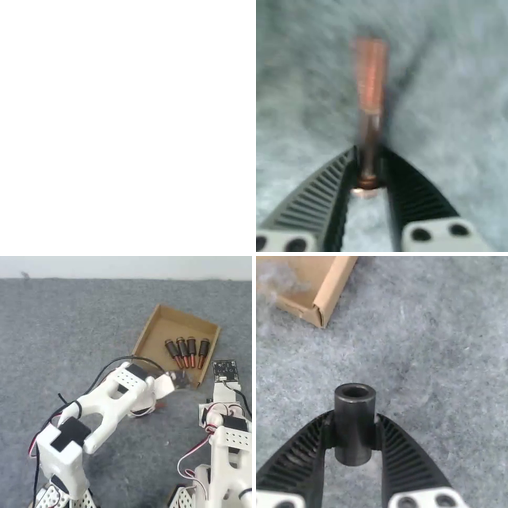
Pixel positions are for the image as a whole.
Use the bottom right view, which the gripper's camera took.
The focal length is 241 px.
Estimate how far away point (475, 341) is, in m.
0.160
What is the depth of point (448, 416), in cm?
15.6
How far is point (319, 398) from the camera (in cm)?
14.9
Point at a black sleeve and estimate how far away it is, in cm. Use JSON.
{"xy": [353, 420], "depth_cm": 11.2}
